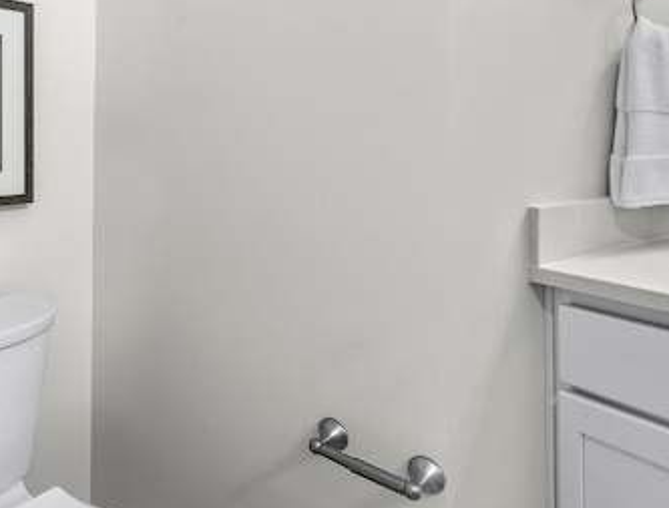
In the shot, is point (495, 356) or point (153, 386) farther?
point (153, 386)

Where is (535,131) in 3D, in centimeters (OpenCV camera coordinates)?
(34, -21, 104)

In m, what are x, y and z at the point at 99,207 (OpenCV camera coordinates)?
(-0.61, -0.13, 1.83)

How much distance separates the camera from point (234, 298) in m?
1.41

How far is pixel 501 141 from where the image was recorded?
99cm

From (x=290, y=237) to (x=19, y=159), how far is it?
81 centimetres

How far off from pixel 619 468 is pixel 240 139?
3.02ft

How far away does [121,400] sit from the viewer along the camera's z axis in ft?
5.98

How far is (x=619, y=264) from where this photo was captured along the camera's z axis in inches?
41.4

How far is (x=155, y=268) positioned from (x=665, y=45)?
125cm

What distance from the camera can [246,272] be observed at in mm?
1364

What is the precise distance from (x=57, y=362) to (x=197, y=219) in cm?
63

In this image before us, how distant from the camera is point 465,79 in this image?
93cm

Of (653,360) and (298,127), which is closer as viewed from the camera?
(653,360)

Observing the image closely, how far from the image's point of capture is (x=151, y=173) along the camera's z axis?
1623mm

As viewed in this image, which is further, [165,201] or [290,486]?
[165,201]

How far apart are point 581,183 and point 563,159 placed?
0.23ft

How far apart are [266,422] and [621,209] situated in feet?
2.66

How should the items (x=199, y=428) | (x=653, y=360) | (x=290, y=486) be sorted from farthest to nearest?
(x=199, y=428) → (x=290, y=486) → (x=653, y=360)

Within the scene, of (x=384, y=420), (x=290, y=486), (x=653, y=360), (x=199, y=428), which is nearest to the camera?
(x=653, y=360)

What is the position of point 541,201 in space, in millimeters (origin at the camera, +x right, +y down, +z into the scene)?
(357, -89, 1064)

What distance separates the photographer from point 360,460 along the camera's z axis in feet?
3.69

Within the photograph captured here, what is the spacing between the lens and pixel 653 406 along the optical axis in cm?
93
